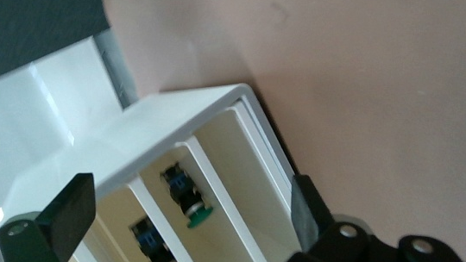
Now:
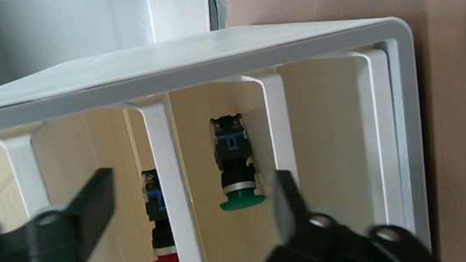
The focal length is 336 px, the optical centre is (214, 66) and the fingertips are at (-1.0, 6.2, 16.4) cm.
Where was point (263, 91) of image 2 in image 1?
[188, 148]
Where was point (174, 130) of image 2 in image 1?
[149, 189]
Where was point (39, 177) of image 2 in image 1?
[93, 258]
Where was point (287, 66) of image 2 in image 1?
[196, 129]
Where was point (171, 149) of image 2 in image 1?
[153, 201]
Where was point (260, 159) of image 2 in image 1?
[200, 186]
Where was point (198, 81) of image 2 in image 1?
[154, 157]
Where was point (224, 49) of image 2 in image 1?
[159, 130]
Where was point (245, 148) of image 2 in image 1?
[189, 182]
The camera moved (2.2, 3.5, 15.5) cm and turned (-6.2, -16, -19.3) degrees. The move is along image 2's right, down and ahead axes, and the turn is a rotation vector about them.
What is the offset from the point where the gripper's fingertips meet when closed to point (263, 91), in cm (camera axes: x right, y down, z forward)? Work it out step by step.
Match in image 1: (188, 148)
Lens distortion: small, but there's too little parallax to triangulate reliably
Depth by eye ≈ 18.6 cm
Right of the camera = (x − centre x) × depth ÷ focal length = (263 − 214) × 18.6 ÷ 336 = 2.7 cm
Down from the camera = (y − centre y) × depth ÷ focal length = (91 − 66) × 18.6 ÷ 336 = 1.4 cm
Offset = (right, down, depth) − fingertips = (2.7, 1.4, 18.6) − (-1.0, 6.2, 16.4) = (3.7, -4.8, 2.2) cm
Would the fingertips close on that exact spot? no
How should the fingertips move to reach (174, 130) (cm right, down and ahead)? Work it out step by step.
Match in image 1: (149, 189)
Lens distortion: small
With the camera's turn undone = (149, 189) rotated by (6.2, 16, 19.3) degrees = (214, 136)
Shift in x = 214 − 174 = 40 px
Pixels from centre = 214 − 214 = 0 px
Depth = (focal length × move right − pixels from centre × move ahead) ÷ shift = (336 × 2.2 − 0 × 15.5) ÷ 40 = (739.2 − 0) ÷ 40 = 739.2 ÷ 40 = 18.5 cm
Right of the camera = (x − centre x) × depth ÷ focal length = (174 − 214) × 18.5 ÷ 336 = -2.2 cm
Down from the camera = (y − centre y) × depth ÷ focal length = (130 − 66) × 18.5 ÷ 336 = 3.5 cm
Offset = (right, down, depth) − fingertips = (-2.2, 3.5, 18.5) − (-1.0, 6.2, 16.4) = (-1.2, -2.7, 2.1) cm
Would the fingertips close on that exact spot? no
